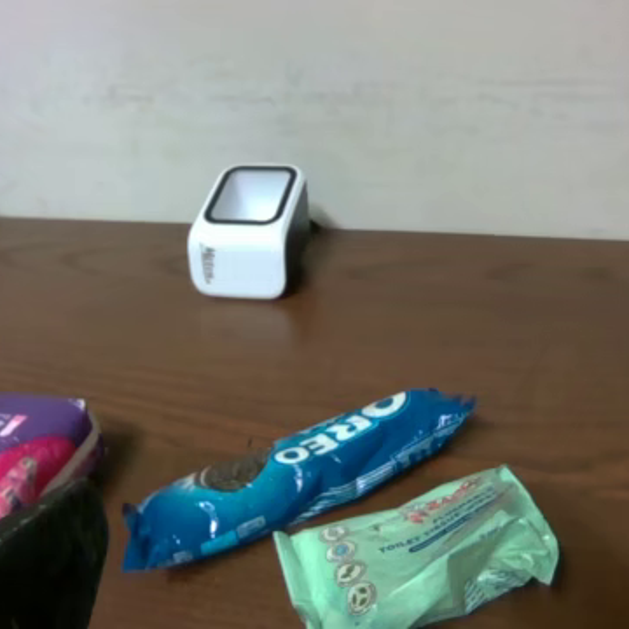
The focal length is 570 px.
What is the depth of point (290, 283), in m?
0.522
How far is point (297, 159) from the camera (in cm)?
60.1
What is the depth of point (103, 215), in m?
0.682
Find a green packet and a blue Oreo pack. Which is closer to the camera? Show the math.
Green packet: pixel (400, 566), depth ≈ 23.5 cm
Blue Oreo pack: pixel (248, 497), depth ≈ 27.3 cm
Depths: 23.5 < 27.3
Closer to the camera: green packet
